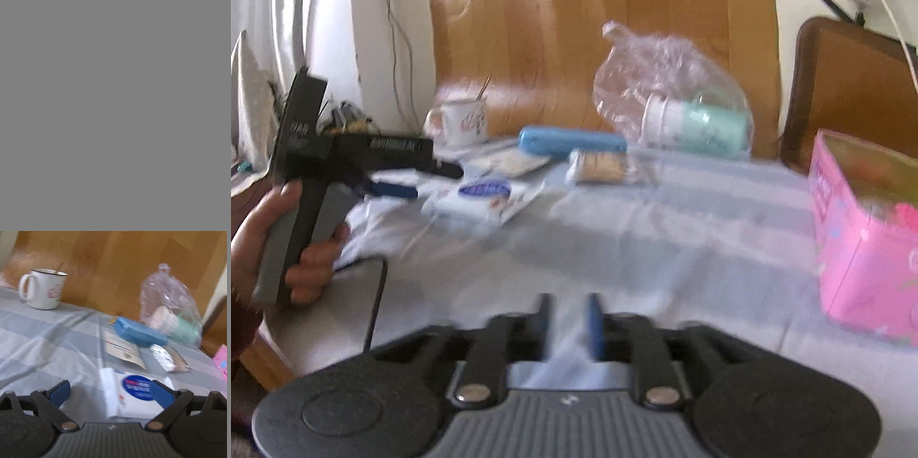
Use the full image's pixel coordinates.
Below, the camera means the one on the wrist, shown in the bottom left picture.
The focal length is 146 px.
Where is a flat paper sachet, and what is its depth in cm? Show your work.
Location: (124, 351)
Opposite edges: (104, 338), (144, 363)
Span in pixels = √((144 − 104)² + (363 − 338)²) = 47 px
True span ≈ 8.0 cm
Depth = focal length × true span ÷ span in pixels = 146 × 8.0 ÷ 47 = 24.9 cm
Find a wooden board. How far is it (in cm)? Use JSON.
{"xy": [118, 258], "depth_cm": 39.1}
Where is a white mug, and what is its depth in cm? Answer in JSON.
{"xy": [44, 289], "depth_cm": 26.8}
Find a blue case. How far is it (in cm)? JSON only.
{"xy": [139, 332], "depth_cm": 28.1}
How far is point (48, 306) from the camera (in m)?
0.297
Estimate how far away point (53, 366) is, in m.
0.176
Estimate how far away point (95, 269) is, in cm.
41.0
